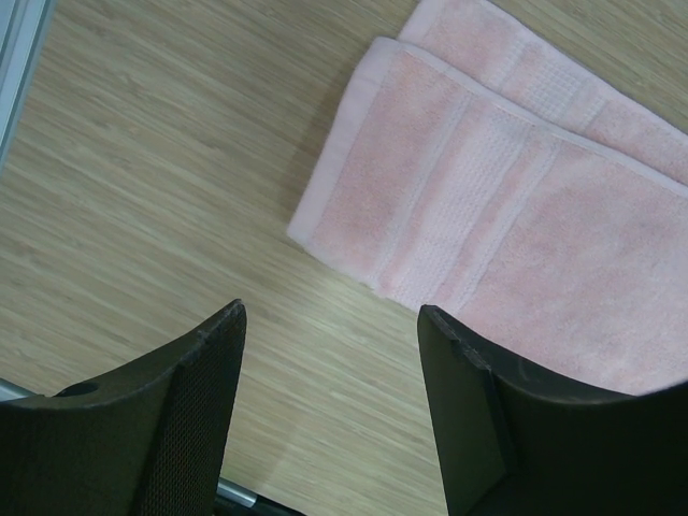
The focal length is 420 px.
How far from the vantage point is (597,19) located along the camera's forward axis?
0.833 ft

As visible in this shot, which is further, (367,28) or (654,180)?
(654,180)

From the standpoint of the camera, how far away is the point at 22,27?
0.26 meters

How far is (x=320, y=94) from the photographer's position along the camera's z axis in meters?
0.27

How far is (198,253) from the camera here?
0.977ft

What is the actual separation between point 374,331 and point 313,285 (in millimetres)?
57

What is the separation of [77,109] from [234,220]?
0.12 meters

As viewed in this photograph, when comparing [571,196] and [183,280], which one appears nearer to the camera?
[571,196]

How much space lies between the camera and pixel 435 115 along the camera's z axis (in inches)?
10.64

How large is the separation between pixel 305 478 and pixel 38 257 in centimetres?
26.8

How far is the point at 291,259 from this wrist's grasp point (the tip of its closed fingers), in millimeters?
154

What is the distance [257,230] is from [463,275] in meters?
0.15

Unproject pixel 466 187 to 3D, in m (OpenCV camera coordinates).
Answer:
(0.081, -0.049, 0.282)

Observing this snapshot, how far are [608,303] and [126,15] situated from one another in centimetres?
37.4

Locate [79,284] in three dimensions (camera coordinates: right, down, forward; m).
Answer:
(-0.194, 0.017, 0.306)

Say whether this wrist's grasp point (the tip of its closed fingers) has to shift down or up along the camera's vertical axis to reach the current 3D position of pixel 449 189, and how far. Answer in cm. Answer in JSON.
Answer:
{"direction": "up", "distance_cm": 6.6}

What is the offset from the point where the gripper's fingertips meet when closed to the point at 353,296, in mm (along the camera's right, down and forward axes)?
(9, 8, 156)

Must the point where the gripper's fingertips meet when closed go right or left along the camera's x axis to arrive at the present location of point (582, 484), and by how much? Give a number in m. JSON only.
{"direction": "right", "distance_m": 0.036}

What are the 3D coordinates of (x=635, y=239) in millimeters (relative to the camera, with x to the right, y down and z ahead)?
(201, -15, 288)

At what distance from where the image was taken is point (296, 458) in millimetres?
345

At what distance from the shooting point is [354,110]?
0.887 feet

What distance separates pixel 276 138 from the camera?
27.6 cm

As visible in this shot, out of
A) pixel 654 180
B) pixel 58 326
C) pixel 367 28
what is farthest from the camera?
pixel 58 326

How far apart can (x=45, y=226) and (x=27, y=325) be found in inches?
3.20

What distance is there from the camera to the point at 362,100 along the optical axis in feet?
0.88

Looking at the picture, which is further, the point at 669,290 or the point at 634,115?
the point at 669,290

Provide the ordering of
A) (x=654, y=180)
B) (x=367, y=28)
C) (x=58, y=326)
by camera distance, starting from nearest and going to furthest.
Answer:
(x=367, y=28) → (x=654, y=180) → (x=58, y=326)
